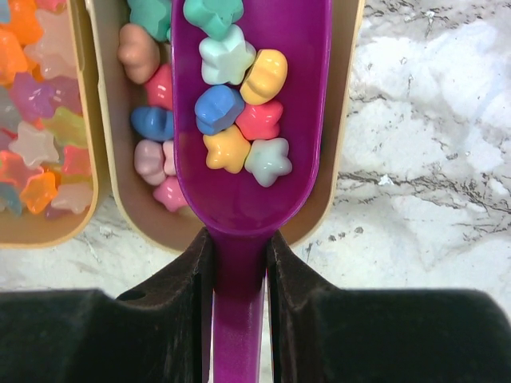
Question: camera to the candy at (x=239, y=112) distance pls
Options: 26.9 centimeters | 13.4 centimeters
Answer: 13.4 centimeters

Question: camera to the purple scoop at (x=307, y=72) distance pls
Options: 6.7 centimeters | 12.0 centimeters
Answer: 12.0 centimeters

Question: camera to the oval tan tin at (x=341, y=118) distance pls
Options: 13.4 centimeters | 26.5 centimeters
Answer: 13.4 centimeters

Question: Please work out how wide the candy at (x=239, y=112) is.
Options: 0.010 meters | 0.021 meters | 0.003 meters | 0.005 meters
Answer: 0.021 meters

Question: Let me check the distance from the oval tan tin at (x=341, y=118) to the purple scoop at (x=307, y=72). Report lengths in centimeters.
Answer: 2.6 centimeters

